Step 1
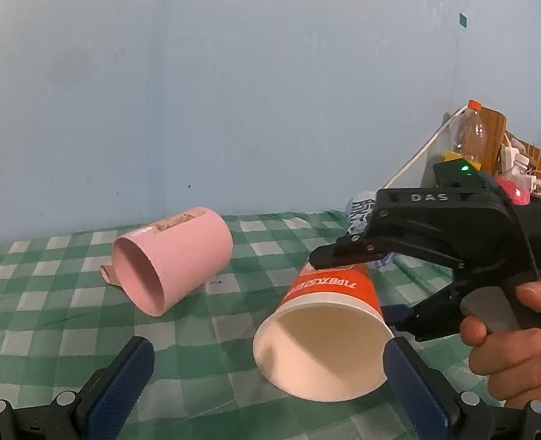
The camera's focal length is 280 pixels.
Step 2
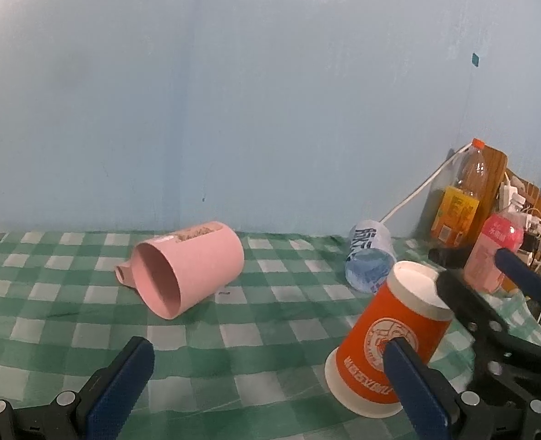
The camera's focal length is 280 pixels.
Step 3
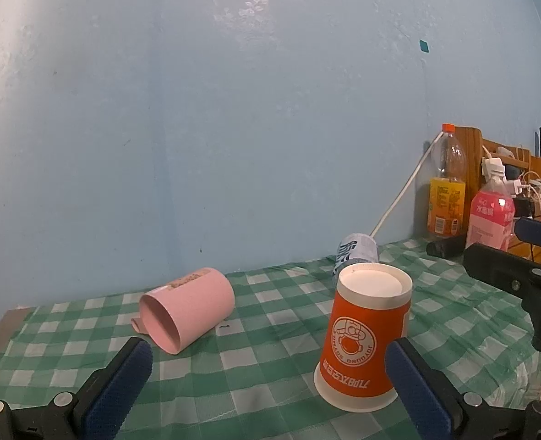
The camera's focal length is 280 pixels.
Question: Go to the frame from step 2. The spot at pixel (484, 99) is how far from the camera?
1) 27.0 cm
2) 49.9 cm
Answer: 2)

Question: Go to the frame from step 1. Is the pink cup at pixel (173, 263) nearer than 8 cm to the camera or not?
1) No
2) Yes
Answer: 1)

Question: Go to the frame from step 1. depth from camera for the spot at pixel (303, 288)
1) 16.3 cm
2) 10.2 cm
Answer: 1)

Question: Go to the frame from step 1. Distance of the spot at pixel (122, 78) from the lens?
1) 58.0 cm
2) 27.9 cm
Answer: 2)

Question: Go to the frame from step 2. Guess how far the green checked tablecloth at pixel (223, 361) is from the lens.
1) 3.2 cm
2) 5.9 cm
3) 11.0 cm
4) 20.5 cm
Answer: 4)

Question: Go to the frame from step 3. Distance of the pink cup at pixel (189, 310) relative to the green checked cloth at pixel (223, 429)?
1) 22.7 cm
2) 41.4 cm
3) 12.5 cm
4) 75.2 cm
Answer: 3)

